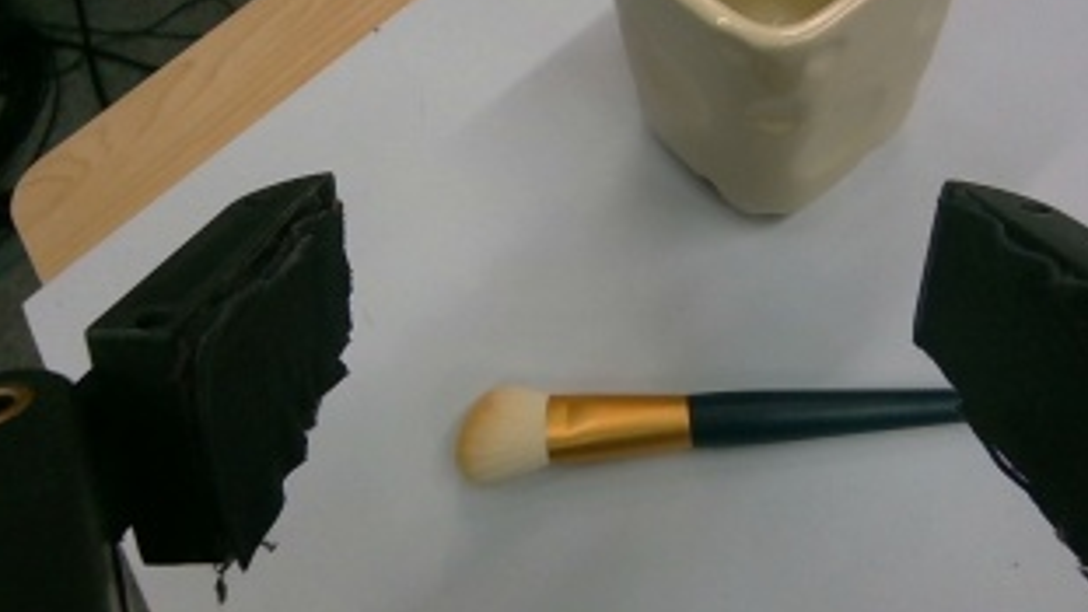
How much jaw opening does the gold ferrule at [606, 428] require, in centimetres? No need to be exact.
2 cm.

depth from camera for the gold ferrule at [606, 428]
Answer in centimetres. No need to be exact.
24 cm.

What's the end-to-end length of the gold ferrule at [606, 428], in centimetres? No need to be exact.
4 cm.

